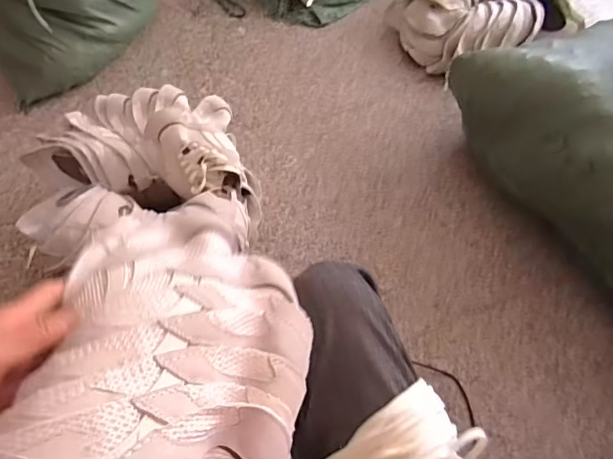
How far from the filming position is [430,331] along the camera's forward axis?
97.0cm

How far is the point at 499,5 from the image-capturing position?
131.1cm

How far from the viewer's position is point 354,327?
475 millimetres

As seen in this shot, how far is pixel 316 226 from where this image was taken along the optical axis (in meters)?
1.080

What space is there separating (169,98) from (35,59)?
50.5 cm

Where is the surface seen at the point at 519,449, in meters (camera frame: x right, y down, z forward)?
(0.390, 0.403, 0.860)

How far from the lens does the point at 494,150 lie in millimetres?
1060

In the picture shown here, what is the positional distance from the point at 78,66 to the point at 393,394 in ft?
3.742

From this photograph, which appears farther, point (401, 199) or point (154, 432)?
point (401, 199)

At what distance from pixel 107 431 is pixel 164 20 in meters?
1.441

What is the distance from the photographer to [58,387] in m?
0.248

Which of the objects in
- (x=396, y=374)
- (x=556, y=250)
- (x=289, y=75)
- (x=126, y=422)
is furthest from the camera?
(x=289, y=75)

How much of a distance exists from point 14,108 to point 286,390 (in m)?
1.235

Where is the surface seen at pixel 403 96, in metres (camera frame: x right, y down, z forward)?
(0.267, -0.370, 1.304)

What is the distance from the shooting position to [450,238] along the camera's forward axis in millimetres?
1078

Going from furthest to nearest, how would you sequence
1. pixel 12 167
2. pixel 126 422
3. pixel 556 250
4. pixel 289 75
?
pixel 289 75 → pixel 12 167 → pixel 556 250 → pixel 126 422

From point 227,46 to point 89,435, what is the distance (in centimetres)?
132.2

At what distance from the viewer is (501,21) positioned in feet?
4.240

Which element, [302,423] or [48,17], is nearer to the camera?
[302,423]

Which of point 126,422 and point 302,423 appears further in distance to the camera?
point 302,423

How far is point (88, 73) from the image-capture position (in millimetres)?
1217

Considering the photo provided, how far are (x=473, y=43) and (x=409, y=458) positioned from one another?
117.9cm

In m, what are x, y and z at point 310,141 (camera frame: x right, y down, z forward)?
(0.010, -0.227, 1.210)
